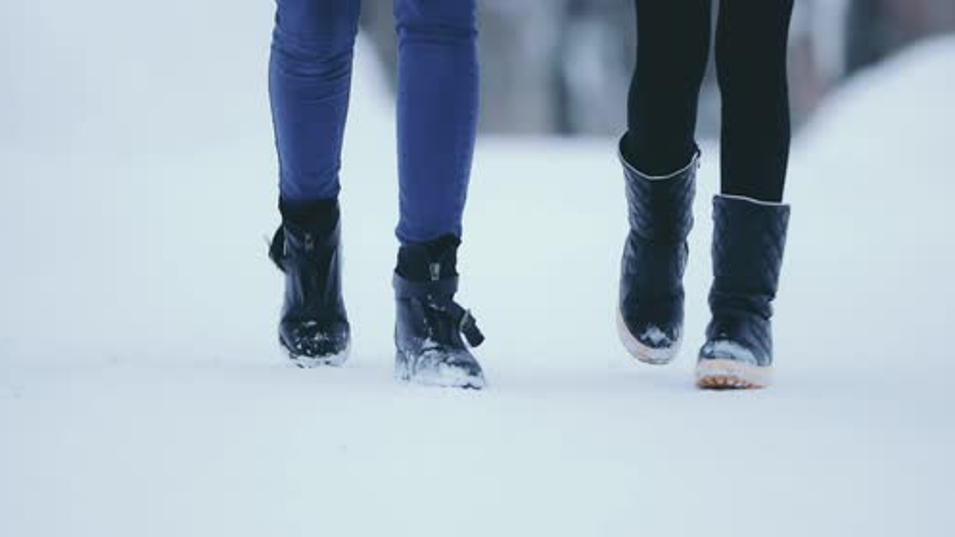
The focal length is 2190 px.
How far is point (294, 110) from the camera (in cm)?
323.7
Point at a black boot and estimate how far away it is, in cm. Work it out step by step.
Location: (654, 261)
Opposite edges: (649, 363), (662, 177)
Span in the image = √((662 − 649)² + (363 − 177)²) = 186 px
Actual span ≈ 28.0 cm
Depth = focal length × actual span ÷ span in the image = 2190 × 28.0 ÷ 186 = 329.7 cm
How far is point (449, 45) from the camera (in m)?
3.046
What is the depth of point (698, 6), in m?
3.180
